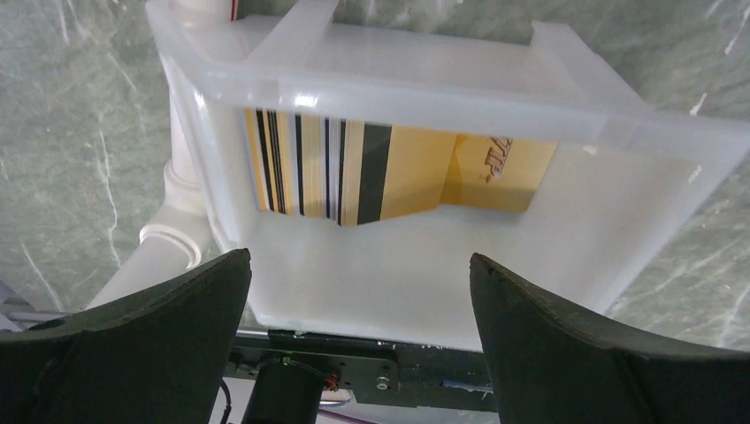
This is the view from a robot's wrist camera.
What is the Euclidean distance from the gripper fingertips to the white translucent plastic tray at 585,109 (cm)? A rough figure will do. 9 cm
